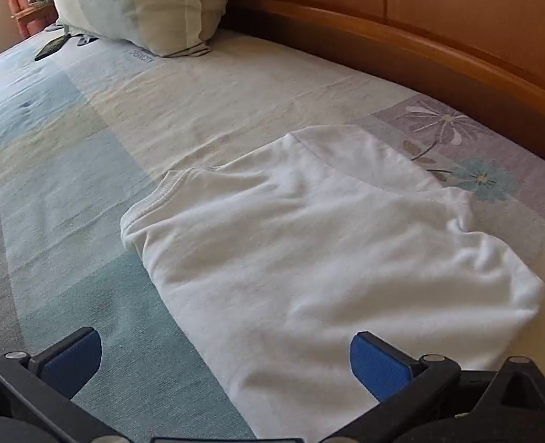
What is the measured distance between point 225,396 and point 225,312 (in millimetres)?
52

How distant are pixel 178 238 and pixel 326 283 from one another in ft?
0.343

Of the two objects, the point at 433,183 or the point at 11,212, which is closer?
the point at 433,183

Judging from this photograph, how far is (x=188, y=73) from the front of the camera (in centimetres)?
54.1

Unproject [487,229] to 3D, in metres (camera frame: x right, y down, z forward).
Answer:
(0.171, 0.004, 0.277)

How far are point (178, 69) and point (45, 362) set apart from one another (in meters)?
0.554

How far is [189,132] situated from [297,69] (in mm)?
189

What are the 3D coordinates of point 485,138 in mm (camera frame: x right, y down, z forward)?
(225, -88, 359)

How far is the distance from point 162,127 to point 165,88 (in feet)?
0.341

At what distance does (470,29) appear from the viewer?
0.349 meters

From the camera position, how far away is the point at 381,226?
0.252m

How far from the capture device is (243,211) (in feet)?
0.911

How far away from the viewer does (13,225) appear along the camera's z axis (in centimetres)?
35.2

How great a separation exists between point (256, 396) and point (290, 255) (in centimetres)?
9.6

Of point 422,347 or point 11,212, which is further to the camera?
point 11,212

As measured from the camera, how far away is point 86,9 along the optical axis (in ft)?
2.178

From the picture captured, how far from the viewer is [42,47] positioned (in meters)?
0.956

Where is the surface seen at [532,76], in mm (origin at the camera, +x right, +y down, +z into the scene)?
(265, -147, 309)

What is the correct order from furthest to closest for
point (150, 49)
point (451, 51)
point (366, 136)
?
point (150, 49)
point (451, 51)
point (366, 136)

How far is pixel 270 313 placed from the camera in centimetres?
21.8

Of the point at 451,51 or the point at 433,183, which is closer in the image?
the point at 433,183

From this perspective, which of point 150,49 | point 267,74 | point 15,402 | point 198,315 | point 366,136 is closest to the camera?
point 15,402

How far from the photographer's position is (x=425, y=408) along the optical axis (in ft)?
0.228
